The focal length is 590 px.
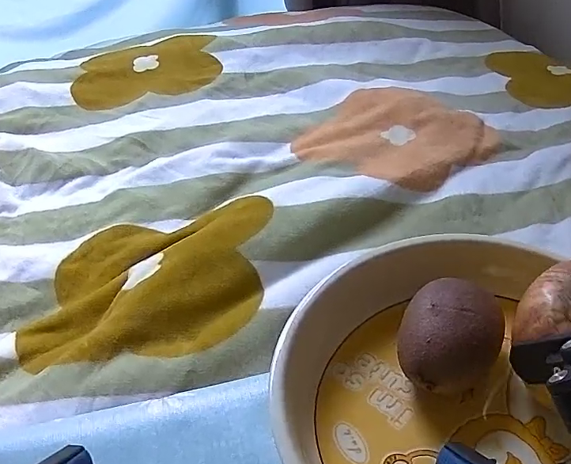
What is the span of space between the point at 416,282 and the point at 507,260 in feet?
0.174

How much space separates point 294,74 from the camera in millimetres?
974

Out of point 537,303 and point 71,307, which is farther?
point 71,307

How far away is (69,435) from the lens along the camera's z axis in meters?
0.264

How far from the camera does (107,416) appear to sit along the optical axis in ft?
0.904

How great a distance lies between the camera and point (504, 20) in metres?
1.397

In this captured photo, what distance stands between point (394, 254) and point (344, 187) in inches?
15.37

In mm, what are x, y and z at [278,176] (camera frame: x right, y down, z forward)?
(-8, -72, 754)

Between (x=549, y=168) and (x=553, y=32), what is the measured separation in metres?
0.680

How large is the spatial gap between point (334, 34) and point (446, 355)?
36.89 inches

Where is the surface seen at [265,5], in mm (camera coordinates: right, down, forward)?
(-50, -616, 1514)

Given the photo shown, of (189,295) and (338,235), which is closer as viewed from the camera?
(189,295)

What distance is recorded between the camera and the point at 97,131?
869 millimetres

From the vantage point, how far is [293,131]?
0.847 m

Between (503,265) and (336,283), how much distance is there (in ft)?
0.318

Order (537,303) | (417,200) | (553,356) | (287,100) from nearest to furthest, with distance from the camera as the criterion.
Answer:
(553,356), (537,303), (417,200), (287,100)

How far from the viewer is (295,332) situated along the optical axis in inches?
10.48

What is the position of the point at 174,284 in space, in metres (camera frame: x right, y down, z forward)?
(-0.110, 0.051, 0.578)

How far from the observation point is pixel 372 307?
0.305m

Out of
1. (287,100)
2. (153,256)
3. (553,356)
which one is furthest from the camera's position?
(287,100)

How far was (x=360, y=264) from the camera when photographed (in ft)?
0.985

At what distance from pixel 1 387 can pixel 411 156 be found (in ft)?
1.858

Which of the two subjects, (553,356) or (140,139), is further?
(140,139)
